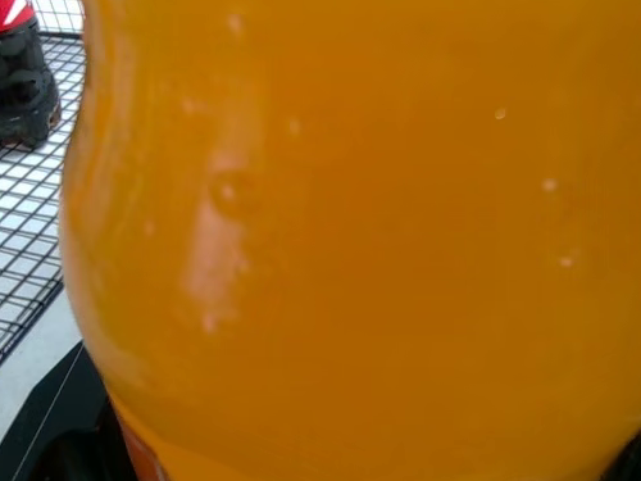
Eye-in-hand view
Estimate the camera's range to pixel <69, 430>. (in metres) 0.060
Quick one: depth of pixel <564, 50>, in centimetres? 4.9
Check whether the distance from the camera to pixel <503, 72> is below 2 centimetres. No
